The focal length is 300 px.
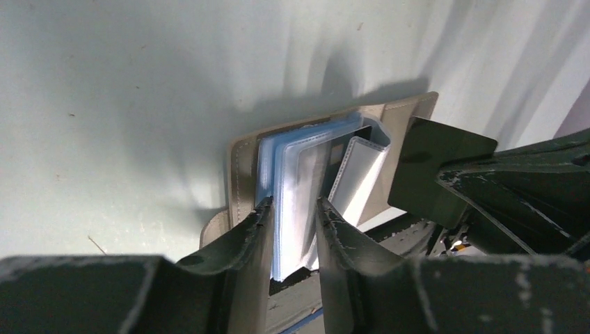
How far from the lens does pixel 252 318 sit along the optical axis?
81 mm

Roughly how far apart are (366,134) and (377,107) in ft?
0.088

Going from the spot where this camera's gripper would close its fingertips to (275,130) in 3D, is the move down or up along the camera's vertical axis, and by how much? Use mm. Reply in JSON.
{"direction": "up", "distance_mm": 37}

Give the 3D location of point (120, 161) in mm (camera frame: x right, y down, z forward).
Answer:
(-65, -2, 110)

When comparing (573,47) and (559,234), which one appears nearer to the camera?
(559,234)

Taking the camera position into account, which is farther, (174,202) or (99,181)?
(174,202)

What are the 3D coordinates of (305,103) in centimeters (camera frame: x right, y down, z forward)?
(0.4, -3.2, 15.0)

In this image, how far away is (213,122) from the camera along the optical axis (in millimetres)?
125

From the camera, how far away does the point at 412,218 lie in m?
0.311

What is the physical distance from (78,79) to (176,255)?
0.091 meters

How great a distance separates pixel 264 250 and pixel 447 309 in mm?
80

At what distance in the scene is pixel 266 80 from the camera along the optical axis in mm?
130

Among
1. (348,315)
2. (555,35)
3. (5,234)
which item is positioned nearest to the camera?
(348,315)

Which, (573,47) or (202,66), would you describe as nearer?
(202,66)

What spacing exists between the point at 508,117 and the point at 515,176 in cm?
22.1

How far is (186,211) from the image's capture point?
0.453ft

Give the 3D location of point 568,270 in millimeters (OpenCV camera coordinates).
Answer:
(31, 12, 33)

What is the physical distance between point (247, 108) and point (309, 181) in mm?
47

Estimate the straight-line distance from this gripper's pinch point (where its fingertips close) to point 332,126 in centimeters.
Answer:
4.4

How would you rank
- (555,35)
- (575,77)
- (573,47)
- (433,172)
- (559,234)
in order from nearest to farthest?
(559,234)
(433,172)
(555,35)
(573,47)
(575,77)

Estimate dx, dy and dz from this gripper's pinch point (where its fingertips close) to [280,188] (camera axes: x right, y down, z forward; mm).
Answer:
(-6, -9, -9)

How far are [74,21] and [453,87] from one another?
239 mm

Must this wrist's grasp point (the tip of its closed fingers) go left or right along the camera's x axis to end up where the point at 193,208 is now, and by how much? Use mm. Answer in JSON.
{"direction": "left", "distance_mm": 47}

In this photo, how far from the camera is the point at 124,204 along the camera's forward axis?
11.8cm

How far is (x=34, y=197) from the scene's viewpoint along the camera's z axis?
0.099 m

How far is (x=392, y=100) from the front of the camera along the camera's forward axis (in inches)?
7.57

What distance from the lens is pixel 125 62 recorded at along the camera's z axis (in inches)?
3.78
